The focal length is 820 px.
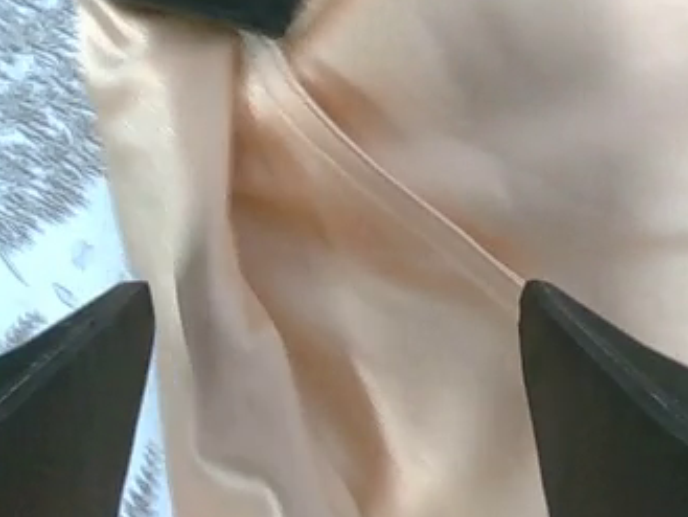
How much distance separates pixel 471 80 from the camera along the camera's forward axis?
0.184 m

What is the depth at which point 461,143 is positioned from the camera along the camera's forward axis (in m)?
0.187

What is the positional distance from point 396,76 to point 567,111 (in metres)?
0.040

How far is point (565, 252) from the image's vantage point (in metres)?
0.185

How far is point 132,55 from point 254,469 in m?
0.092

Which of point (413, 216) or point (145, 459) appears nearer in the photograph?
point (413, 216)

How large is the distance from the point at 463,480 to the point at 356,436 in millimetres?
27

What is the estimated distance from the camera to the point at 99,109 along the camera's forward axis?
18.2cm

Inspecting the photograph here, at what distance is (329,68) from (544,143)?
0.053m

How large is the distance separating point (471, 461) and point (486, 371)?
0.072ft

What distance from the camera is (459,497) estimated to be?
0.198m

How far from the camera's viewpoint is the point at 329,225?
0.195 m

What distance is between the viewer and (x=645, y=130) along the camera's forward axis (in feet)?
0.582

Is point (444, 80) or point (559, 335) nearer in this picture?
point (559, 335)

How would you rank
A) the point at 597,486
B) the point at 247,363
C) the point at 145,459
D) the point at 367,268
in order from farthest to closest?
the point at 145,459 → the point at 367,268 → the point at 247,363 → the point at 597,486

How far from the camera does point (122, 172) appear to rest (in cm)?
18.0

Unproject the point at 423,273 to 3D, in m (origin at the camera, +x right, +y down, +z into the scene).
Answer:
(0.019, 0.003, 0.193)

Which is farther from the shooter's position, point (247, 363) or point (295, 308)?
point (295, 308)

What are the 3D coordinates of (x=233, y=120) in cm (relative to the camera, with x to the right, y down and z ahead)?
(-2.6, -3.3, 19.3)

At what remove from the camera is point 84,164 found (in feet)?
0.692

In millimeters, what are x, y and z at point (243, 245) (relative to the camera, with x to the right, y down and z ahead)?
(-24, -3, 201)

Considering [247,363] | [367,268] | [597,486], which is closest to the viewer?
[597,486]
